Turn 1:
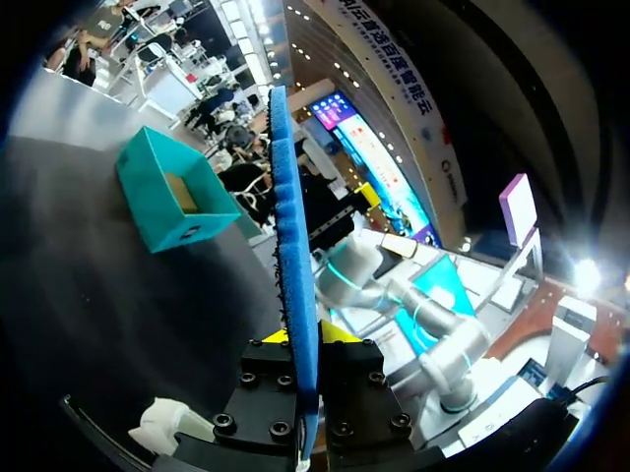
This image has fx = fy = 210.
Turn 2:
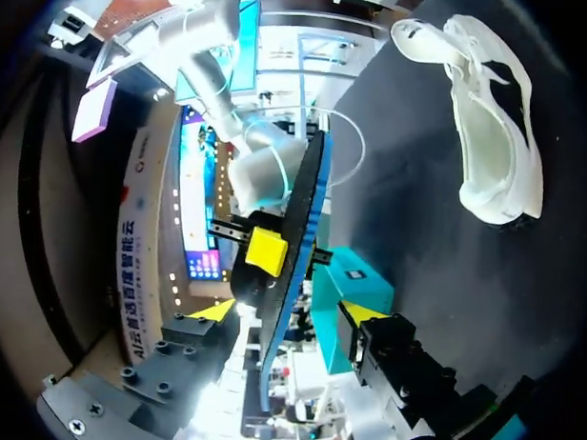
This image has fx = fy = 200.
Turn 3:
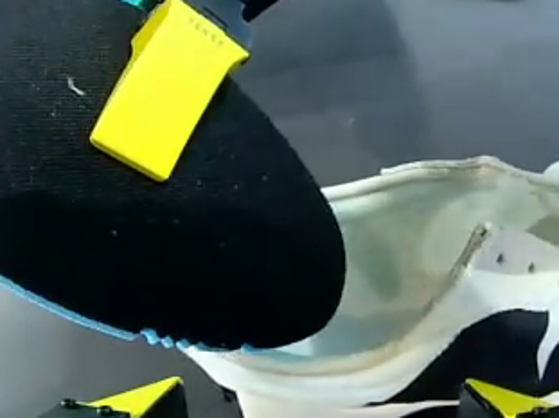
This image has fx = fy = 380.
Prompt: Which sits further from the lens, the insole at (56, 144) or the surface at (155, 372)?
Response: The surface at (155, 372)

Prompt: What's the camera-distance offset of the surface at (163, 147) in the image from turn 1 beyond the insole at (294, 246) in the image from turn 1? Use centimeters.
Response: 41.6 cm

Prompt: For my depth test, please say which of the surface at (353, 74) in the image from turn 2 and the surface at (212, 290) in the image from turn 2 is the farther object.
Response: The surface at (212, 290) in the image from turn 2

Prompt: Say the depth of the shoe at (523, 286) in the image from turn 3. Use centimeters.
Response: 9.3 cm

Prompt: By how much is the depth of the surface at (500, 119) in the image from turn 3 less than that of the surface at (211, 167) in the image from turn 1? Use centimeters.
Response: 43.7 cm

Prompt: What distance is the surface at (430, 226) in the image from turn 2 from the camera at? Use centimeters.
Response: 32.0 cm

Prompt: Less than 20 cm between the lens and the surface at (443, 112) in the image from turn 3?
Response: No

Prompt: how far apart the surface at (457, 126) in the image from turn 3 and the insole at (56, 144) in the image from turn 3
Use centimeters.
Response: 27.3 cm

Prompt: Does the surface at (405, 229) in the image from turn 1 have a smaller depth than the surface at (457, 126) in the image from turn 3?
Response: No

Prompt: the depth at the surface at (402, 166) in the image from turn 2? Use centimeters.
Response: 40.5 cm

